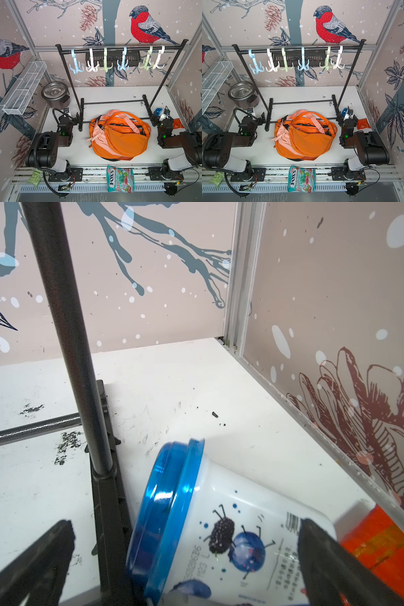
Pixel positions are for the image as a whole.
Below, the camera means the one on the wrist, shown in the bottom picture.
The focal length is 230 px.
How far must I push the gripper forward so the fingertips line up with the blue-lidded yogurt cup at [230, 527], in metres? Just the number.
0.021
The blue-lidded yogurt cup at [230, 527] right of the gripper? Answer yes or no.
yes
